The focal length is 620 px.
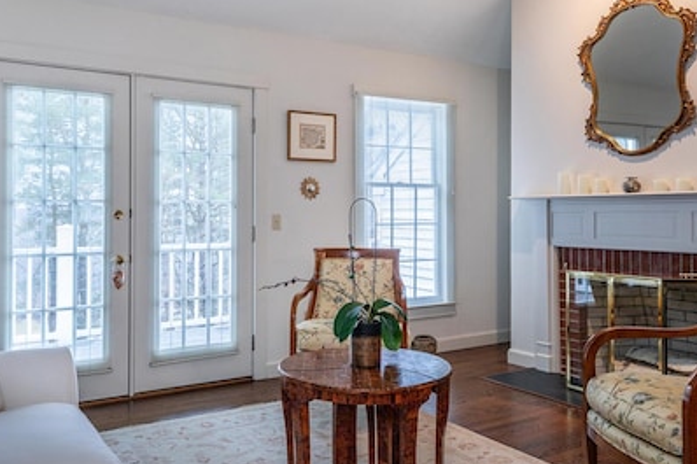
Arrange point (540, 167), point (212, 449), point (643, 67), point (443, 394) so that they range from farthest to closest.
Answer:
point (540, 167) > point (643, 67) > point (212, 449) > point (443, 394)

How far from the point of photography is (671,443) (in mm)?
2112

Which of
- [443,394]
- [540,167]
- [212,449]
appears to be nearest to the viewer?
[443,394]

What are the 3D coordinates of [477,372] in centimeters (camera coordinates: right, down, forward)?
(95, 103, 469)

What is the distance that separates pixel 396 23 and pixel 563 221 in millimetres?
1964

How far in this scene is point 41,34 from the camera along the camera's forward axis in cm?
371

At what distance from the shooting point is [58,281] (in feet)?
12.5

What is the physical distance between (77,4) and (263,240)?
1.95 m

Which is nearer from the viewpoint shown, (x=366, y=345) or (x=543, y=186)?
(x=366, y=345)

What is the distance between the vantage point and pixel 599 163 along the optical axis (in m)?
4.26

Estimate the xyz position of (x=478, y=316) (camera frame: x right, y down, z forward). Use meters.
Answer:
(1.15, 0.74, 5.57)

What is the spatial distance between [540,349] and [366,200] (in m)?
1.71

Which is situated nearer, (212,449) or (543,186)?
(212,449)

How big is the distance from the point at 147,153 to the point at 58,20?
3.14 ft

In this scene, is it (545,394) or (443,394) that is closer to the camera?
(443,394)

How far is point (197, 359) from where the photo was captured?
4.30 m

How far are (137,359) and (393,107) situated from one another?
2.74m

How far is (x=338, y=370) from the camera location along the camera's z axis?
8.16 feet

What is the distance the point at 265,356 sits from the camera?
4541mm

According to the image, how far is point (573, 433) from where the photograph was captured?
11.1 feet

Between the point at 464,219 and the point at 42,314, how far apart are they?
3.37 metres

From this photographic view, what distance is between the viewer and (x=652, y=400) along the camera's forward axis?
228 cm

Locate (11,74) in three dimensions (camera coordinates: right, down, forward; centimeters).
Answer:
(-199, -93, 363)
